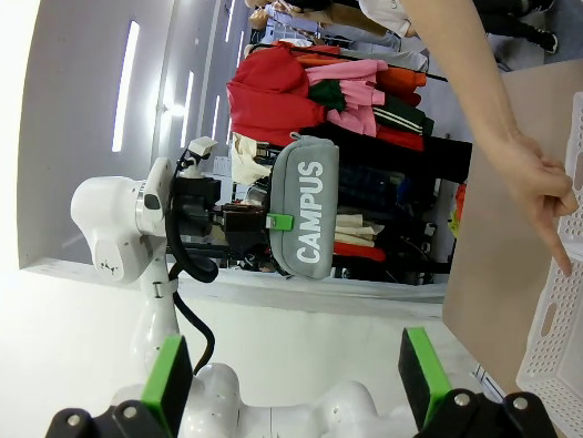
> What's the camera's distance to the spot at pixel (558, 145)?
A) 0.29 m
B) 0.56 m
C) 1.09 m
D) 0.15 m
B) 0.56 m
> What's the camera's distance to the spot at pixel (375, 228)?
A) 4.12 m
B) 2.00 m
B) 2.00 m
> What's the camera's distance to the spot at pixel (212, 4)?
A) 5.14 m
B) 10.33 m
A) 5.14 m
> What's the camera's distance to the spot at pixel (11, 135)?
A) 2.33 m
B) 1.62 m
B) 1.62 m
